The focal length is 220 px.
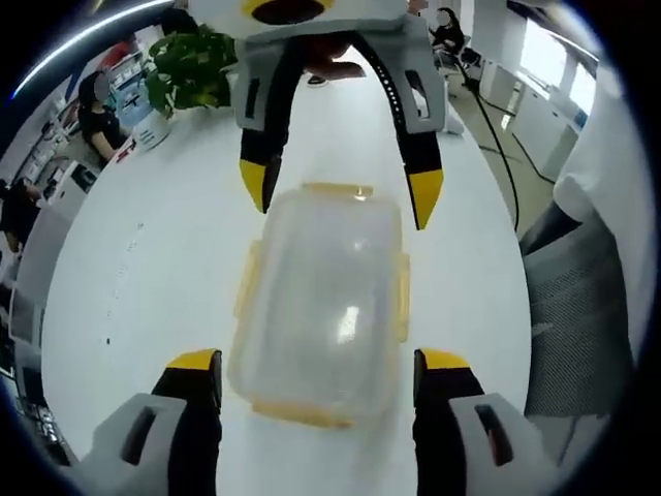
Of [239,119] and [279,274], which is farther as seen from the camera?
[279,274]

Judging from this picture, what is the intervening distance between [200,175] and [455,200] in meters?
0.403

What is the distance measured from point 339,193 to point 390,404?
0.799ft

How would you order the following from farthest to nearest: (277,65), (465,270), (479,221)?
(479,221), (465,270), (277,65)

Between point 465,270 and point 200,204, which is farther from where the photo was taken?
point 200,204

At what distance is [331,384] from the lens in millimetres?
172

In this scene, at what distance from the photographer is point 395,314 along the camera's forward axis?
19.8 cm

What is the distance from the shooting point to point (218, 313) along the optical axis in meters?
0.208

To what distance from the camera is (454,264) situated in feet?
0.709

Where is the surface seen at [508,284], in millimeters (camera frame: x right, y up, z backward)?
(222, -41, -197)

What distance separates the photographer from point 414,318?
7.64 inches

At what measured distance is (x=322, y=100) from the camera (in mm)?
405

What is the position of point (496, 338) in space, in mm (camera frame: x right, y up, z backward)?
(185, -96, -172)

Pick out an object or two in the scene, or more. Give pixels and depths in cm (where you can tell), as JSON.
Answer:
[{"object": "white table", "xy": [155, 258], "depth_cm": 24.7}, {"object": "potted plant", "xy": [187, 67]}, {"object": "grey chair", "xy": [584, 310]}, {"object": "container", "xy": [322, 303], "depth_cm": 20.8}]

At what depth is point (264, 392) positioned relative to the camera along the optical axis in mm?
170

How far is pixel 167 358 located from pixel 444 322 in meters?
0.310

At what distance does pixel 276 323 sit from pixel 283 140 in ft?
0.532

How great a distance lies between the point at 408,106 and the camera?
87mm
